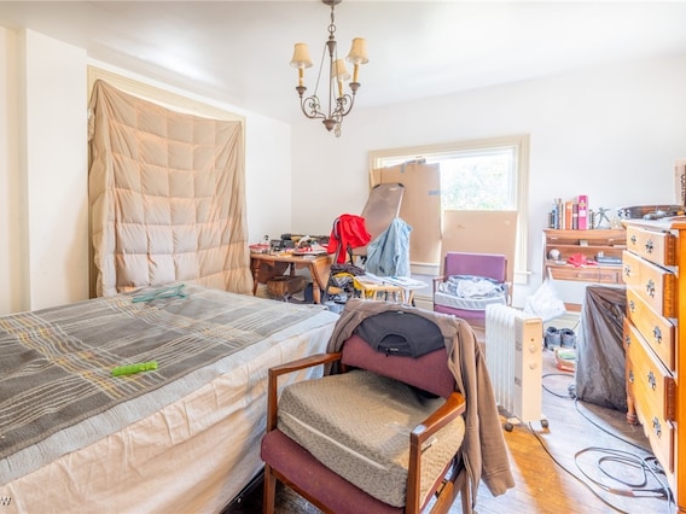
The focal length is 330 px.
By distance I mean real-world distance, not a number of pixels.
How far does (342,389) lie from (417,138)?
353 centimetres

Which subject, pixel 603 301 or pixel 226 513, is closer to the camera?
pixel 226 513

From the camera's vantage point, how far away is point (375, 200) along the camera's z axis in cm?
421

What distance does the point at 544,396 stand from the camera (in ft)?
7.67

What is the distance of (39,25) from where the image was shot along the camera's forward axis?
7.40ft

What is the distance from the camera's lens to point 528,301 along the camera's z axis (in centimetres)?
333

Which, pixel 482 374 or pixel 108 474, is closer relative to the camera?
pixel 108 474

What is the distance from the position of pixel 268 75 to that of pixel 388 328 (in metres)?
2.93

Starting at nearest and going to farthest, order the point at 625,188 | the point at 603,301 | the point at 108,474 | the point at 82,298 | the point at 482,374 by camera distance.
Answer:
1. the point at 108,474
2. the point at 482,374
3. the point at 603,301
4. the point at 82,298
5. the point at 625,188

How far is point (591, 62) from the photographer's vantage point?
10.2 ft

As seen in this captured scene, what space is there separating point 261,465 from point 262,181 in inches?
147

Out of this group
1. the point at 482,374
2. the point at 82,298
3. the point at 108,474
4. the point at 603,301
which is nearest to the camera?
the point at 108,474

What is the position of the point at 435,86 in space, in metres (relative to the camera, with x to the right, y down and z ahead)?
(0.97, -1.80, 3.57)

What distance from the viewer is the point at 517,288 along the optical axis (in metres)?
3.68

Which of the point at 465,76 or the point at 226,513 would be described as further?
the point at 465,76

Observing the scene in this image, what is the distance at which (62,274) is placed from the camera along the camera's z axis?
2.52 m

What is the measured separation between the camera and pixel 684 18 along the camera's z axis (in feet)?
7.92

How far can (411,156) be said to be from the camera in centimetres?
417

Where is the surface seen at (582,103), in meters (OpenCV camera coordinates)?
(2.29, -1.48, 3.31)

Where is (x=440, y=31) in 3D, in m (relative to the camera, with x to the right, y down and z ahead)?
(0.70, -1.64, 2.47)

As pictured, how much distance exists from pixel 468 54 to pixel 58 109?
3264mm

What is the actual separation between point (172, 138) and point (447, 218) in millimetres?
3039

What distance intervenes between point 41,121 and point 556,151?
4.47 m
